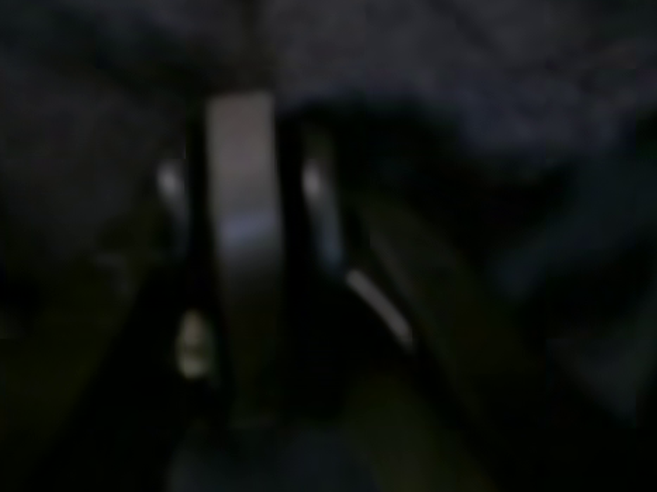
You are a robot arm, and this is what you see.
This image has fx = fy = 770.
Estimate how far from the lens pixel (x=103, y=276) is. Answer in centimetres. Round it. Looks like 9 centimetres.
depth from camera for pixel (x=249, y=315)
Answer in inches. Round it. It's roughly 4 inches from the lens.
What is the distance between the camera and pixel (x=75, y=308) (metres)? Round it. Pixel (x=75, y=308) sits about 0.08 metres away.
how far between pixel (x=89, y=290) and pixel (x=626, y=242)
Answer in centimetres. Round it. About 10 centimetres, straight-line.
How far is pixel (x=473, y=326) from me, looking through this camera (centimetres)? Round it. 8 centimetres or so.
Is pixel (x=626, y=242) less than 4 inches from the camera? Nope
